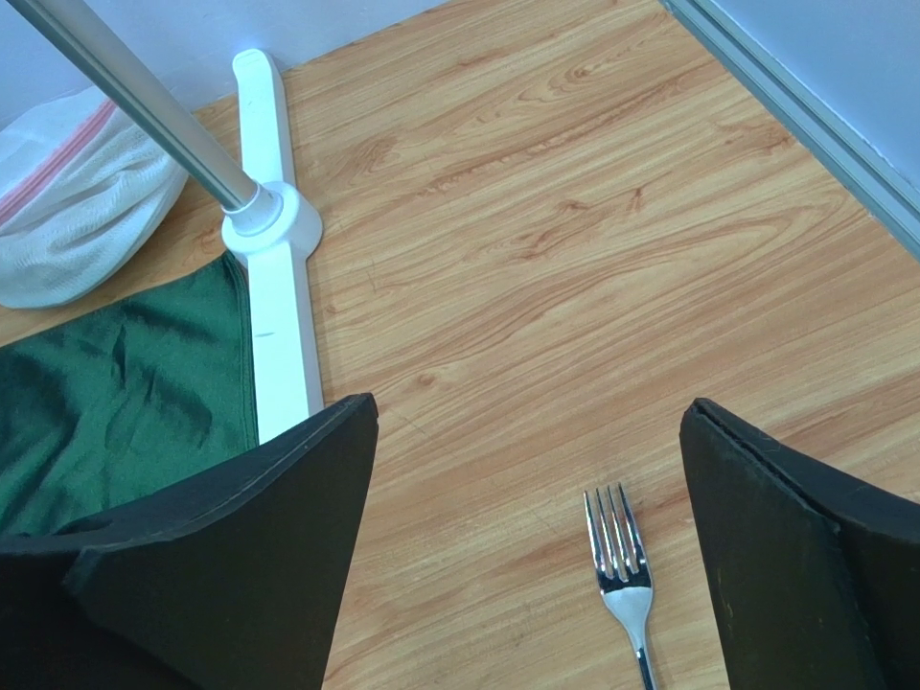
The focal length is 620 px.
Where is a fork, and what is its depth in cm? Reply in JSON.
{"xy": [623, 573], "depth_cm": 26.8}
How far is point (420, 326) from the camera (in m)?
0.36
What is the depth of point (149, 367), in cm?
37.6
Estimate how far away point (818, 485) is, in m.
0.09
